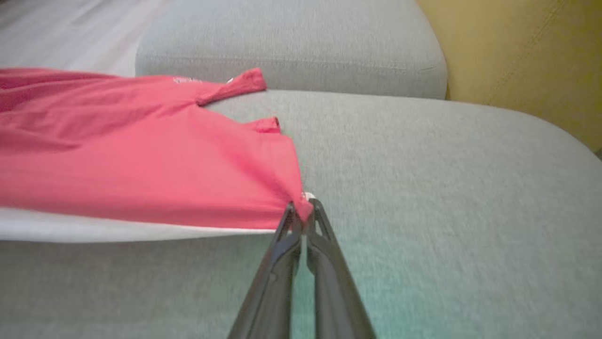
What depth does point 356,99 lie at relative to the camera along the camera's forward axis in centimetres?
26.2

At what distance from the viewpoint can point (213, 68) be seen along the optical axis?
367mm

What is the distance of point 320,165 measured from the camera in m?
0.189

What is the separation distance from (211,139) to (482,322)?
0.216 metres

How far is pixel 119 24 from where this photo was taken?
115.6 centimetres

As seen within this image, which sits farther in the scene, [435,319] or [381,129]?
[381,129]

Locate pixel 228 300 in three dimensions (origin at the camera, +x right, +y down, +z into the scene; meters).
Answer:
(-0.040, 0.062, 0.127)

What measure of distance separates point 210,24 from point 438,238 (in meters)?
0.451

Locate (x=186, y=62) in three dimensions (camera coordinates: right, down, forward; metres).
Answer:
(-0.185, -0.201, 0.366)

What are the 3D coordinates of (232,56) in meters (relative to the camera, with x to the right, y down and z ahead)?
(-0.109, -0.208, 0.362)

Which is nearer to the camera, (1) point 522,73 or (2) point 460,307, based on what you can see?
(2) point 460,307

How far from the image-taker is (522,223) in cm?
16.8

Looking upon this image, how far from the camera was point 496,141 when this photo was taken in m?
0.227

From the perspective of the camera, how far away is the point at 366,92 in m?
0.376

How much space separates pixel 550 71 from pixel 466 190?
0.284 meters

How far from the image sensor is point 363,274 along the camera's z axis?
0.457 feet

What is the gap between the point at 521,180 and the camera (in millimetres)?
195

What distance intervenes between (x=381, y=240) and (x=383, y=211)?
23 millimetres

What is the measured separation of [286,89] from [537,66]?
35.5cm

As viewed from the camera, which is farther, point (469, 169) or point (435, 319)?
point (469, 169)

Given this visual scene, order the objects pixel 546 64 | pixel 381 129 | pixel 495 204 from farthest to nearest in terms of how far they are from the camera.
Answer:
pixel 546 64 > pixel 381 129 > pixel 495 204

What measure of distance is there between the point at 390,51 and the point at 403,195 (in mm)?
301

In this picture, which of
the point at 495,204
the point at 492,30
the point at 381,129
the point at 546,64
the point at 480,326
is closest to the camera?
the point at 480,326
